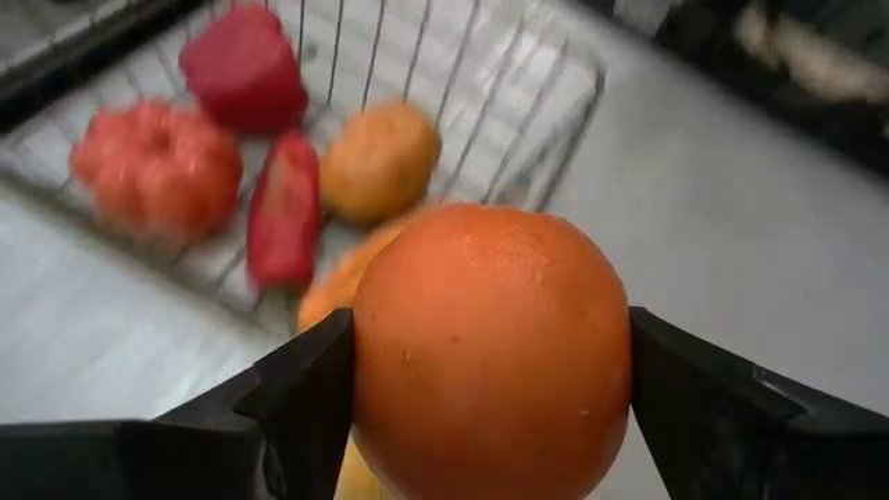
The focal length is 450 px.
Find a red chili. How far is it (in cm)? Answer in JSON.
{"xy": [285, 203], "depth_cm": 27.1}
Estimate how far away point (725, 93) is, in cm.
46.5
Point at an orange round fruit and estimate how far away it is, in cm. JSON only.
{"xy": [492, 313], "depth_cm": 8.4}
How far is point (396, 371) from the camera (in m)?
0.09
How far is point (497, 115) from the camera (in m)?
0.38
